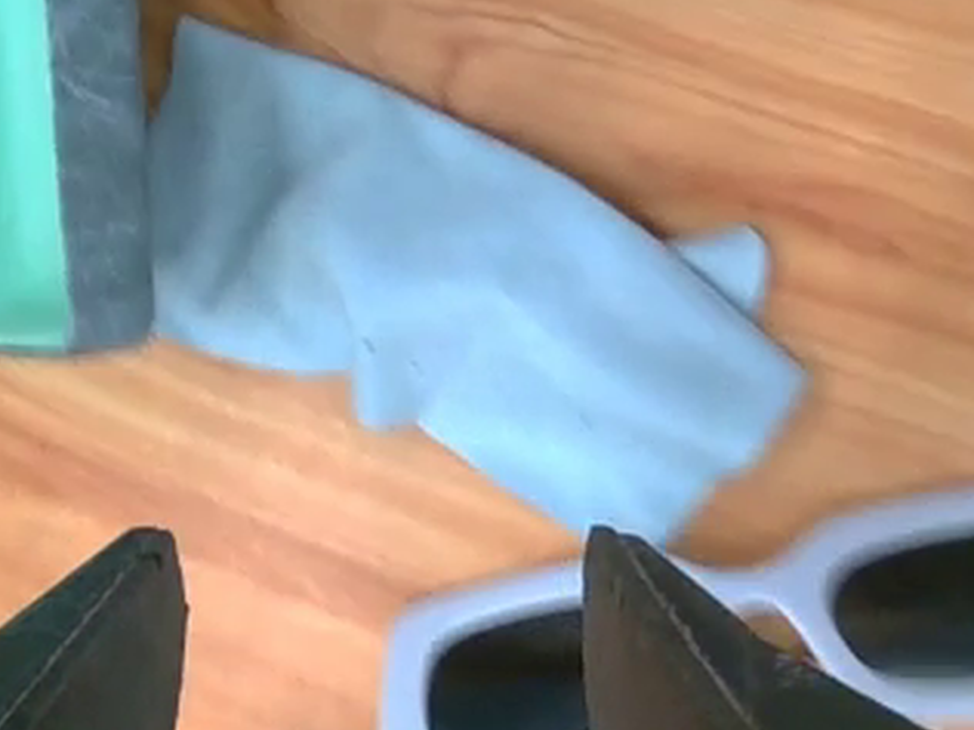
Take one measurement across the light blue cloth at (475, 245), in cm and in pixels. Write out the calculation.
True size ≈ 5.6 cm
Endpoints: (405, 424), (514, 149)
Apparent size = √((514 − 405)² + (424 − 149)²) = 296 px
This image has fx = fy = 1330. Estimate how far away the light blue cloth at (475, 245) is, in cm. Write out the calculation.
Distance = focal length × true size ÷ apparent size = 1330 × 5.6 ÷ 296 = 25.2 cm
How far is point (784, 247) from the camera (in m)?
0.240
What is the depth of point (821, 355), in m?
0.241
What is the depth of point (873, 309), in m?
0.238
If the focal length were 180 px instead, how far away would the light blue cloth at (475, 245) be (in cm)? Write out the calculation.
Distance = focal length × true size ÷ apparent size = 180 × 5.6 ÷ 296 = 3.4 cm
